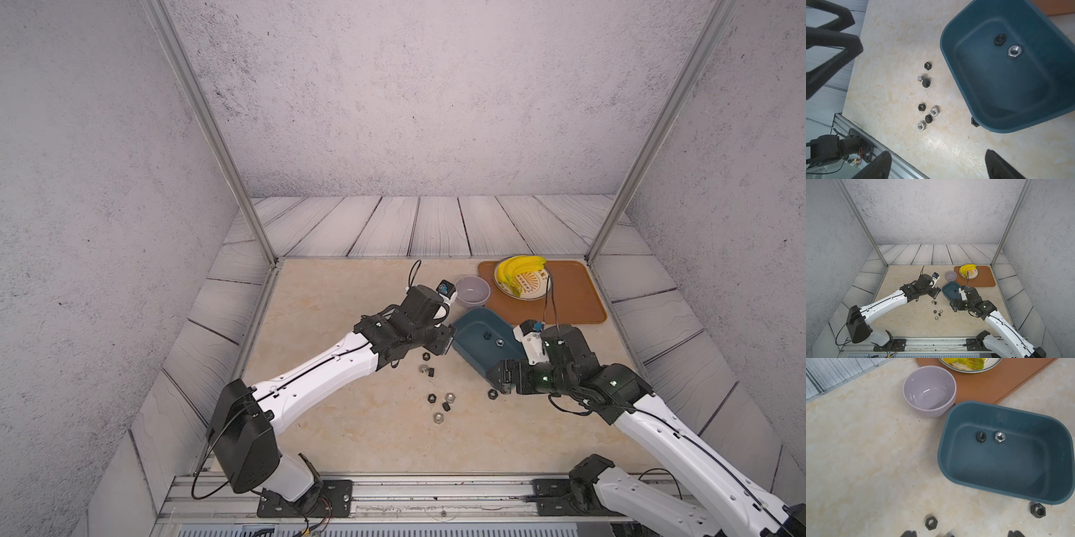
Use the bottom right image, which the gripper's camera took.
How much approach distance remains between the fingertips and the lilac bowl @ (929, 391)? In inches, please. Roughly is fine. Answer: Approx. 13 in
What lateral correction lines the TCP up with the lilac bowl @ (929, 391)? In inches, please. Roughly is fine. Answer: Left by 3 in
